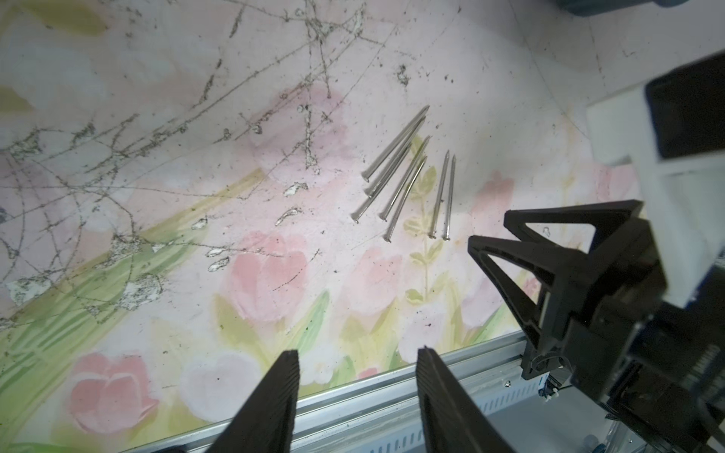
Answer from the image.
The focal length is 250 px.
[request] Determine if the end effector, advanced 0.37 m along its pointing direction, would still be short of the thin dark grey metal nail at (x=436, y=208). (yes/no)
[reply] No
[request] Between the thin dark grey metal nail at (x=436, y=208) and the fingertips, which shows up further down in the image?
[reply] The fingertips
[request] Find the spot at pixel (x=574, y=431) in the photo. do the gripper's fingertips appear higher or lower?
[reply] Higher
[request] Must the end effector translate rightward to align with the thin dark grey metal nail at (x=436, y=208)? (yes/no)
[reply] Yes
